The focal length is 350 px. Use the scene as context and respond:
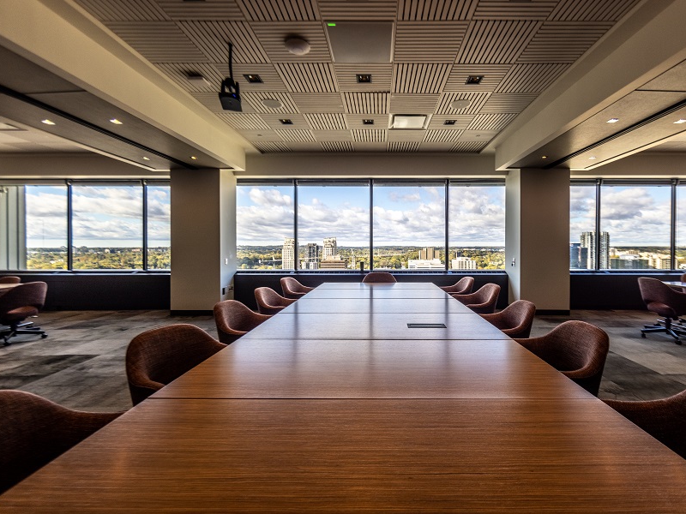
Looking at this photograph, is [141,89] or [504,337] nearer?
[504,337]

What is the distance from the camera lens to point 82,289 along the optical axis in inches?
314

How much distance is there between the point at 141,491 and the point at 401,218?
801cm

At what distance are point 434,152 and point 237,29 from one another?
542 centimetres

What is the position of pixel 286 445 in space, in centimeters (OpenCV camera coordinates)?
(-15, 51, 95)

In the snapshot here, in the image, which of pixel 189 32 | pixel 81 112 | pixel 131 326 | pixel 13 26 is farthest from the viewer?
pixel 131 326

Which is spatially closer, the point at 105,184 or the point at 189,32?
the point at 189,32

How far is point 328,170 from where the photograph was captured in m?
7.90

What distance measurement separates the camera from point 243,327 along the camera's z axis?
3.15 metres

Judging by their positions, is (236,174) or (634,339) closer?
(634,339)

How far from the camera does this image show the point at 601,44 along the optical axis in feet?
12.0

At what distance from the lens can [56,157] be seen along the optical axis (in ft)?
25.5

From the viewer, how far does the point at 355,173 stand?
312 inches

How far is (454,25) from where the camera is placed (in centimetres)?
332

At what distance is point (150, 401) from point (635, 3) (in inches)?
180

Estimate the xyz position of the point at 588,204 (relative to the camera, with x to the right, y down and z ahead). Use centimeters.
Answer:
(570, -122, 818)

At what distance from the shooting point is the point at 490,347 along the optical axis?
192 centimetres

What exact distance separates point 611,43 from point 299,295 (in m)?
4.72

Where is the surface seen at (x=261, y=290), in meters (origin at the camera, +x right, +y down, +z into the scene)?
(-0.96, 0.40, 4.07)

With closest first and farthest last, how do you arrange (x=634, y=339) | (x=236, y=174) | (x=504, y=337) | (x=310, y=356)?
(x=310, y=356), (x=504, y=337), (x=634, y=339), (x=236, y=174)

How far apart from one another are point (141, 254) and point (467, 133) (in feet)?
25.3

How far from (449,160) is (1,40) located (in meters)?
7.30

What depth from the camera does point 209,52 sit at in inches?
149
